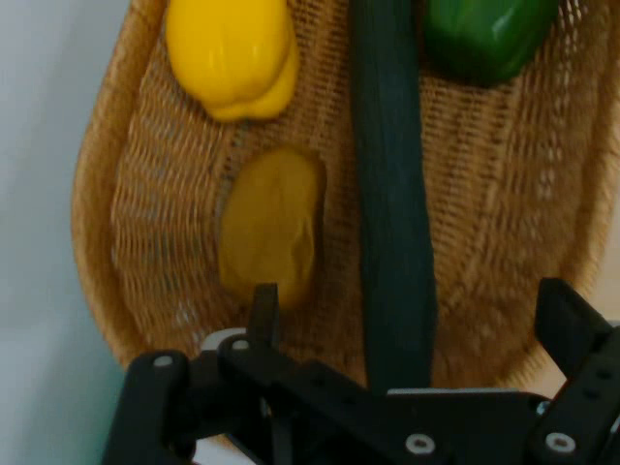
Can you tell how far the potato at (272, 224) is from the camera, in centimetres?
Somewhere near 30.0 cm.
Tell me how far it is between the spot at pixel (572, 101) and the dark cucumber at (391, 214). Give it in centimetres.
Just about 11.4 cm.
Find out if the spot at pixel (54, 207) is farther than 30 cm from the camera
Yes
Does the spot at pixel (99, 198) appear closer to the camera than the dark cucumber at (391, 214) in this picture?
No
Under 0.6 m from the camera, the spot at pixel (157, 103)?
Yes
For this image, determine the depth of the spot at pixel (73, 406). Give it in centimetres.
Its depth is about 35.2 cm.
